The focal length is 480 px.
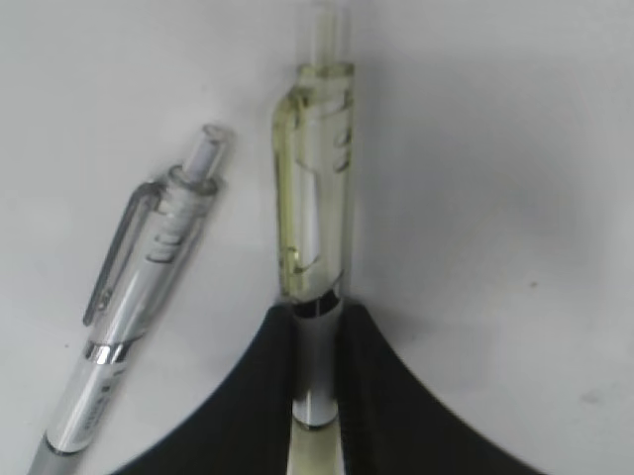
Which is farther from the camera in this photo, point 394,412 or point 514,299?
point 514,299

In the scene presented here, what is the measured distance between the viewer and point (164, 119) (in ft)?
0.34

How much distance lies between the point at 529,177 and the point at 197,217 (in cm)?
7.1

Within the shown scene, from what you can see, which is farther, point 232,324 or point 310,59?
point 232,324

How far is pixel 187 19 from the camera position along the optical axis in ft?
0.31

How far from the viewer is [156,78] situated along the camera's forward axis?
100 millimetres

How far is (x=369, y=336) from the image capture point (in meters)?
0.10

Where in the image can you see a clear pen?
[140,328]

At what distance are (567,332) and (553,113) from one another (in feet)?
0.18

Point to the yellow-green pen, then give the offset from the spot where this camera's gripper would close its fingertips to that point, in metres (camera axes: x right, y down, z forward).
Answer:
[315,212], offset (0.000, -0.027, -0.023)

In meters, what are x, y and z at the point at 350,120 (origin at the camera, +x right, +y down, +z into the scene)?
(0.006, -0.019, 0.095)

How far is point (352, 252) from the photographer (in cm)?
11.2

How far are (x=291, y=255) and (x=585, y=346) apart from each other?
0.08 m

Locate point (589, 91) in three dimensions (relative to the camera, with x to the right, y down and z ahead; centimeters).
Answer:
(5.3, -2.5, 9.6)

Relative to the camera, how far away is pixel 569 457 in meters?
0.13

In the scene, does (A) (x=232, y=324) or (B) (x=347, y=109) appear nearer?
(B) (x=347, y=109)

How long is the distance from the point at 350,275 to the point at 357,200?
1.9 cm

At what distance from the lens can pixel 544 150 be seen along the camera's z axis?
0.10 metres

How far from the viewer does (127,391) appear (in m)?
0.13
